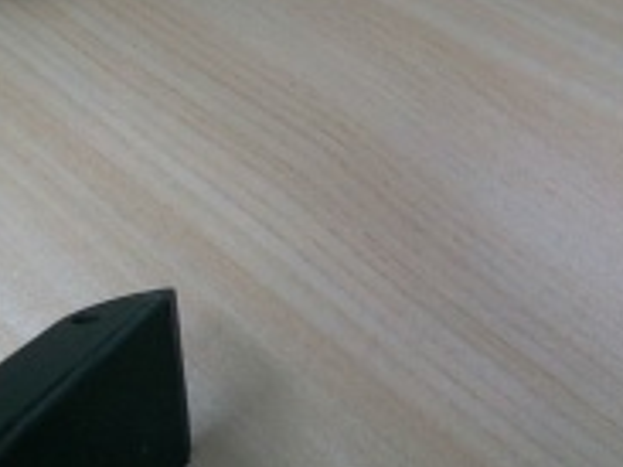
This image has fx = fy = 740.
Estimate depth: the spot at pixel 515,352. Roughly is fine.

That's 10 centimetres.

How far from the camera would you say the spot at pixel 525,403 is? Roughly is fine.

It's 10 centimetres away.

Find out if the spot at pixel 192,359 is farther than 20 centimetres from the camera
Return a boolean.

False

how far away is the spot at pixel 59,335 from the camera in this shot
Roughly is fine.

8 centimetres, roughly.

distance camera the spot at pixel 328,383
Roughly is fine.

Its depth is about 11 centimetres.

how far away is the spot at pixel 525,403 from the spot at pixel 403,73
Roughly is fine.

Just about 6 centimetres.

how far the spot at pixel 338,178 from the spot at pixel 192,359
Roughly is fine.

Around 4 centimetres.

